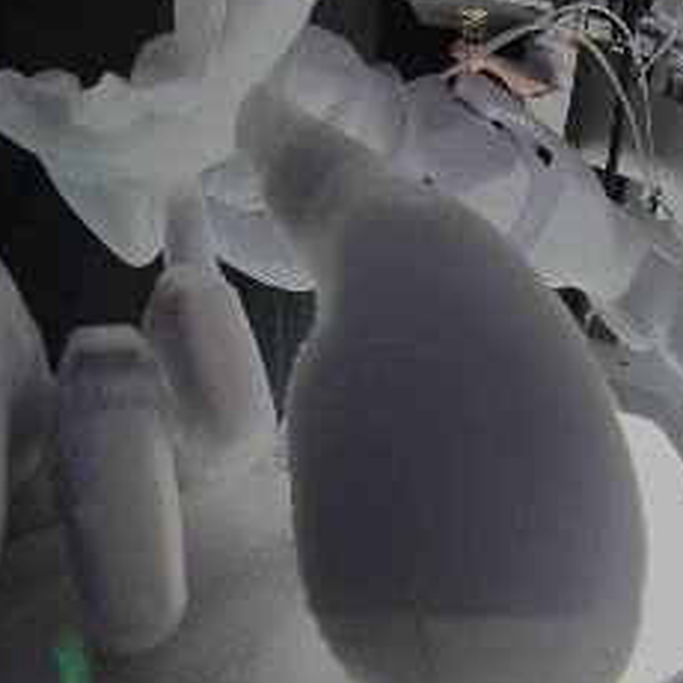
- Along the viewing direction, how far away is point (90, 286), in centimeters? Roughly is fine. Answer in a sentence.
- In this image, the depth of point (90, 286) is roughly 63 cm.
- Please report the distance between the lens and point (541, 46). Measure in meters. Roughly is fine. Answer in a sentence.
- From where the picture was taken, point (541, 46) is about 1.39 m away.
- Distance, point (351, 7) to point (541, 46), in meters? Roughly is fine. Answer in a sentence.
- Measured point to point, point (351, 7) and point (541, 46) are 0.90 m apart.
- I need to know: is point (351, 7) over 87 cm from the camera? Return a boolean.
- true
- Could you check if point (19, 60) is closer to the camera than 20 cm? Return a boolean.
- false
